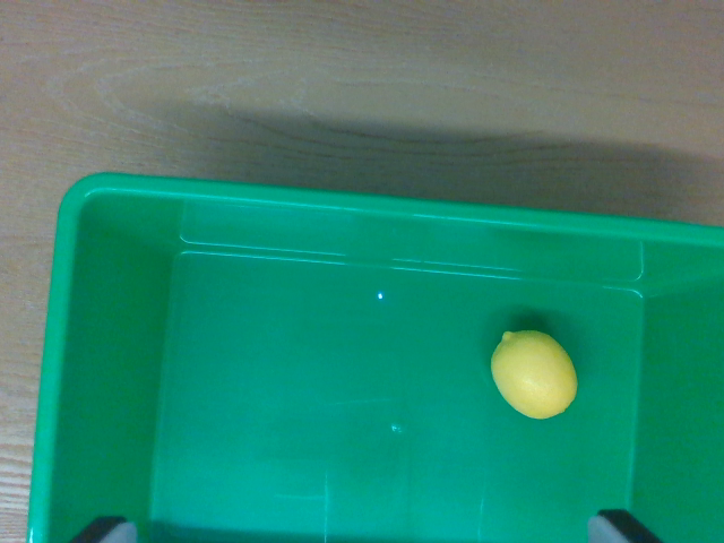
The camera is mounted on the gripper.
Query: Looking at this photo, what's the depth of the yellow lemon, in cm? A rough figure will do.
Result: Approximately 46 centimetres
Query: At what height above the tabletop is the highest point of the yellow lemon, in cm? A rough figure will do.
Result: Approximately 6 centimetres
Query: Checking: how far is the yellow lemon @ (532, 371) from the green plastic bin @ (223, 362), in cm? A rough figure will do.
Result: Approximately 22 centimetres
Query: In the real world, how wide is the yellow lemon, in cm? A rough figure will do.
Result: Approximately 6 centimetres
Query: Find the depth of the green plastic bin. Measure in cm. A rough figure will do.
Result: Approximately 50 centimetres
